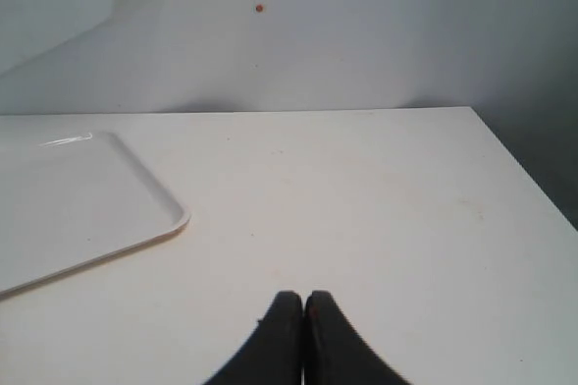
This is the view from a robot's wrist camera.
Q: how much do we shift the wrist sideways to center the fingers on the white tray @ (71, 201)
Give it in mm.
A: left: 223 mm
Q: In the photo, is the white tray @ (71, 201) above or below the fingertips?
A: above
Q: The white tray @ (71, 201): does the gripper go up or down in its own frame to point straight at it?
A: down
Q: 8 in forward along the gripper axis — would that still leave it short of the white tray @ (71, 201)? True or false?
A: true
